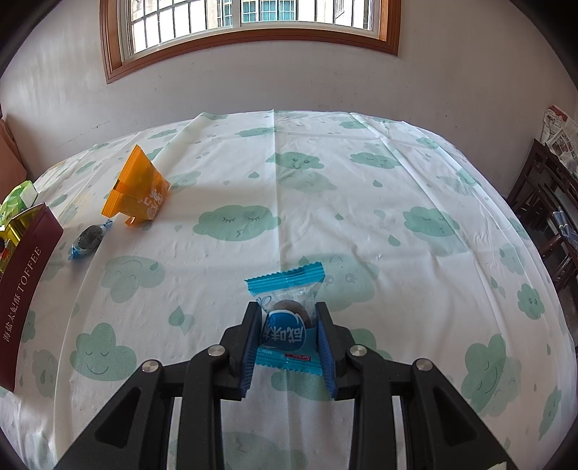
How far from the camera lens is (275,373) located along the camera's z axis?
10.6 centimetres

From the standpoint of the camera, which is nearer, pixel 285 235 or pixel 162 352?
pixel 162 352

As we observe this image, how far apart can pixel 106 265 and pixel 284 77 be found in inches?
41.83

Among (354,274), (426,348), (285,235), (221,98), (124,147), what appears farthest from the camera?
(221,98)

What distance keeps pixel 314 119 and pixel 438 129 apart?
1.09 m

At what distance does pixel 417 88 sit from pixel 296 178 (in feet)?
3.79

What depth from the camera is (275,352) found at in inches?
4.13

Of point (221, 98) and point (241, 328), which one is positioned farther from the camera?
point (221, 98)

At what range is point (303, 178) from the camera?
22.3cm

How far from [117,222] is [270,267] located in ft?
0.56

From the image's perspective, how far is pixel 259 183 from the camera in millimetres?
218

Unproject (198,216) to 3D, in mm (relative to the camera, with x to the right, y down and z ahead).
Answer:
(-77, -30, 187)

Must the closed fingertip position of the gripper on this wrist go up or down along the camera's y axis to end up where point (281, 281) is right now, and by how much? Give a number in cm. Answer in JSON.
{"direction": "up", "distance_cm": 2.1}

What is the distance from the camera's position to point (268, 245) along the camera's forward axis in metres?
0.16

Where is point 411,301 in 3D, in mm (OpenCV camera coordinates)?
(87, 35, 132)

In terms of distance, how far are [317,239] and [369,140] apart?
0.802ft

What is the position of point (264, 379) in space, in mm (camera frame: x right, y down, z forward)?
(-11, 69, 104)

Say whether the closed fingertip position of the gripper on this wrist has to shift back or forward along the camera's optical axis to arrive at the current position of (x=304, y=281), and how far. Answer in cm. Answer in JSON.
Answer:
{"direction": "back", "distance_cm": 2.2}

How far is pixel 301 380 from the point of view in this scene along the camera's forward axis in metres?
0.10

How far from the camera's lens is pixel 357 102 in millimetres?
883

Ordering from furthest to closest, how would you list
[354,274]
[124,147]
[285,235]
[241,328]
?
1. [124,147]
2. [285,235]
3. [354,274]
4. [241,328]

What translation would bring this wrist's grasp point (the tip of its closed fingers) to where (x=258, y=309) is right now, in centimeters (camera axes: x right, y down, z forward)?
(-1.4, -0.8, -2.4)

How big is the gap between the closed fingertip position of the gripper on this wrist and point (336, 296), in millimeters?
33

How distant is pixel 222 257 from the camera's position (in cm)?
15.7

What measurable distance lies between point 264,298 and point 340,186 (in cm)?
15.4

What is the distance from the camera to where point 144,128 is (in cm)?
93.5

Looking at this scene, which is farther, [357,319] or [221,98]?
[221,98]
